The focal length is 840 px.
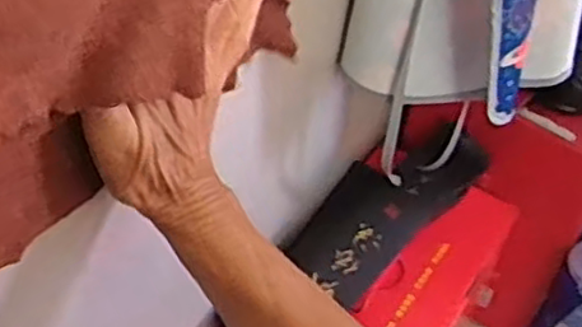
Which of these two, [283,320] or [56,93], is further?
[283,320]

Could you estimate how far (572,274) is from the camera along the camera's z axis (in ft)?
2.567

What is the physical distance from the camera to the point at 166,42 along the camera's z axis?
0.357 metres

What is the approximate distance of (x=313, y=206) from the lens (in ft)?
2.471

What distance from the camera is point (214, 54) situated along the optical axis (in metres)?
0.421

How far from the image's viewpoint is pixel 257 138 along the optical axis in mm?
585

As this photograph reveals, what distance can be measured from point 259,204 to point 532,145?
276 mm

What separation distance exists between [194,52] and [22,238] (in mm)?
114

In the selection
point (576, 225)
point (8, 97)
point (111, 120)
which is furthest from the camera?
point (576, 225)

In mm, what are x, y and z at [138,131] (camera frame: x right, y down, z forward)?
(-69, -14, 373)

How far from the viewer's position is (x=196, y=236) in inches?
15.67

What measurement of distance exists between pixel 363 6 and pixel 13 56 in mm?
340

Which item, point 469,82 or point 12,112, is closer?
point 12,112

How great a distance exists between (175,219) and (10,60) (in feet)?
0.408

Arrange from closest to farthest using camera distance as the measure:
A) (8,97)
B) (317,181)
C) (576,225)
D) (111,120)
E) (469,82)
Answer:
(8,97)
(111,120)
(469,82)
(317,181)
(576,225)

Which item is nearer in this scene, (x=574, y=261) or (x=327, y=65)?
(x=327, y=65)

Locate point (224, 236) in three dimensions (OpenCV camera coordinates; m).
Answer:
(-0.032, 0.035, 0.401)

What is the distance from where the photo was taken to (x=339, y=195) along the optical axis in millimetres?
802

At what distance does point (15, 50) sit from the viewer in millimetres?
301

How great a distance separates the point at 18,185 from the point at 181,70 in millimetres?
87

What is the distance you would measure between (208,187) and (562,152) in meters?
0.439

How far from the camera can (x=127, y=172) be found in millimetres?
378

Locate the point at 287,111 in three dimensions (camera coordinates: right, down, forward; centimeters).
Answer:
(-0.3, -3.8, 61.2)
